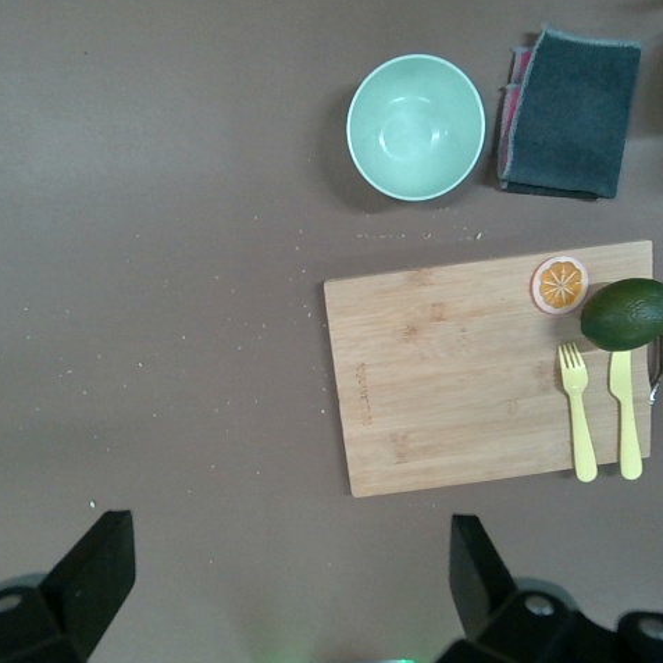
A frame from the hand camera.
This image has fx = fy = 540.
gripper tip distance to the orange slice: 0.449 metres
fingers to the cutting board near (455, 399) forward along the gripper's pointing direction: 0.390 metres
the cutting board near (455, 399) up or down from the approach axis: down
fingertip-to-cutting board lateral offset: right 0.141 metres
